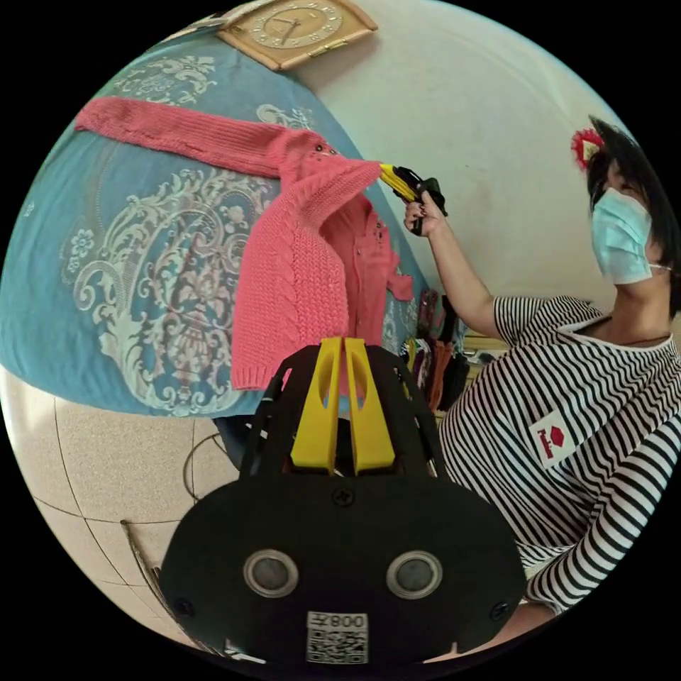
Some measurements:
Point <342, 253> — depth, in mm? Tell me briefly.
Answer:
Relative to the camera, point <342, 253> sits at a depth of 549 millimetres.
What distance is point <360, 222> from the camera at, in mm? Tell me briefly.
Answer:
Measured from the camera, point <360, 222> is 608 millimetres away.
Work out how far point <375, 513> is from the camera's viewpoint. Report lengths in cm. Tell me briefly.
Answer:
The depth of point <375, 513> is 4.3 centimetres.
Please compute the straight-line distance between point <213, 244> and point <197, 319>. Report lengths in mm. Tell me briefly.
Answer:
The real-world distance between point <213, 244> and point <197, 319> is approximately 130 millimetres.
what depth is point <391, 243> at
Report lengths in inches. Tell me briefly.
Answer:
Along the camera's viewing axis, point <391, 243> is 33.3 inches out.
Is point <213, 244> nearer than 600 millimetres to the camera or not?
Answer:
yes
